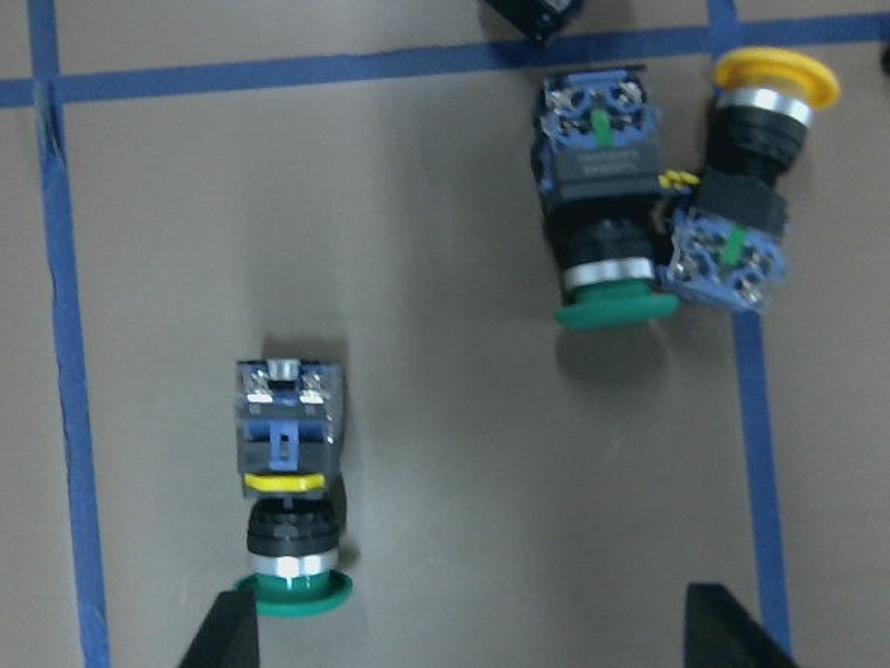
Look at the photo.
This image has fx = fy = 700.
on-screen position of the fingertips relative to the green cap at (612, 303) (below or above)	below
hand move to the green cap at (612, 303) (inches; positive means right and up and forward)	[2.1, 2.6, 2.8]
